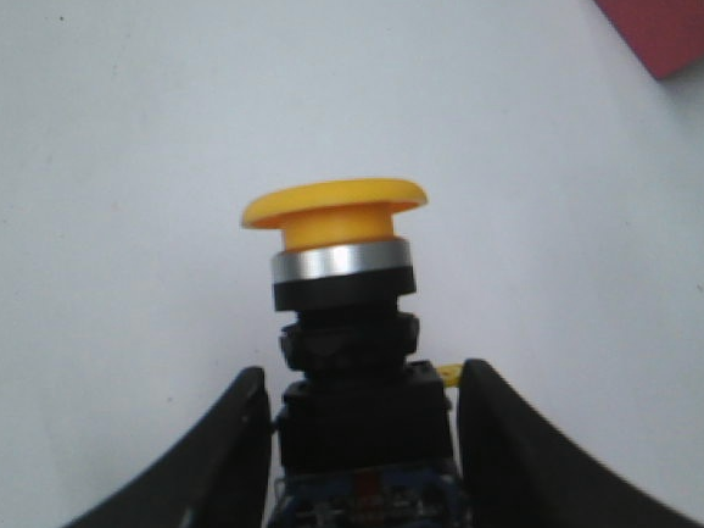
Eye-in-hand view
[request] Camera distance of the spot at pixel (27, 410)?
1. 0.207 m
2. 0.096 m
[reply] 1. 0.207 m
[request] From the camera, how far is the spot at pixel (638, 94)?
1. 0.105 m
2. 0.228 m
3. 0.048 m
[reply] 2. 0.228 m
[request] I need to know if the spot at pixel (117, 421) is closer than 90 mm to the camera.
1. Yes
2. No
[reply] 2. No
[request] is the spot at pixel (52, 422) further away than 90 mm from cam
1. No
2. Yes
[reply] 2. Yes
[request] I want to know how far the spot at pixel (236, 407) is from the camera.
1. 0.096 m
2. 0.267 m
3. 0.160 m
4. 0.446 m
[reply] 1. 0.096 m
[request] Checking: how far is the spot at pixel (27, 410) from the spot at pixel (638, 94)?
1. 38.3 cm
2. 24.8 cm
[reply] 2. 24.8 cm
